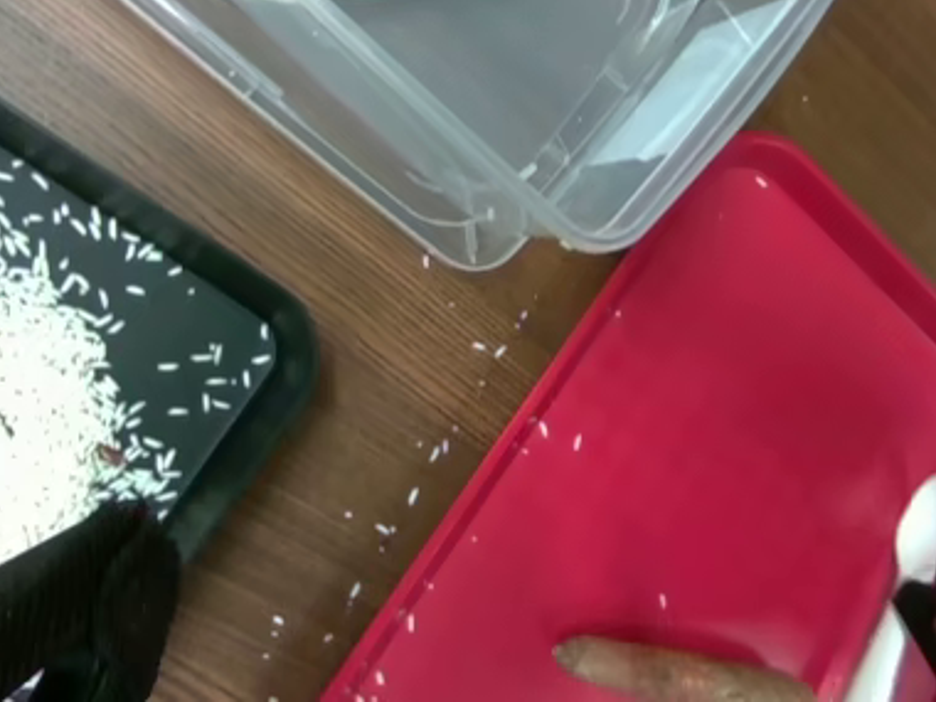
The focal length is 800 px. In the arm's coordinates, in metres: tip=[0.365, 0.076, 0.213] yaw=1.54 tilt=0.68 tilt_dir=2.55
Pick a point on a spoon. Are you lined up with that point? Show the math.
Spoon: at (927, 518)
Going straight down, the gripper lands at: (319, 408)
Gap right in the image ~ 0.299 m
Gap up in the image ~ -0.063 m
Image right, in the arm's axes = (cos(yaw), sin(yaw)) = (cos(1.54), sin(1.54)) = (0.031, 1.000)
Image up, in the arm's axes = (-sin(yaw), cos(yaw)) = (-1.000, 0.031)
Move = gap right * image right + gap up * image up = 0.299 * (0.031, 1.000) + (-0.063) * (-1.000, 0.031) = (0.072, 0.297) m
Target = tip + move = (0.365, 0.076) + (0.072, 0.297) = (0.437, 0.373) m
Distance to move = sqrt(0.072**2 + 0.297**2) = 0.306 m
Lined up (within 0.02 m)? 0.306 >= 0.02, so no
